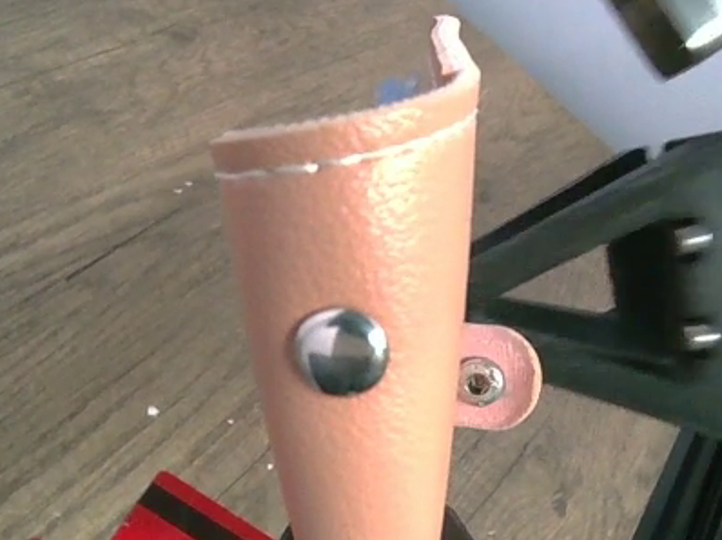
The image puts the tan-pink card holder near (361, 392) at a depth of 5 cm.
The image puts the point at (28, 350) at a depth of 31 cm.
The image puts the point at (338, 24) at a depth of 53 cm.
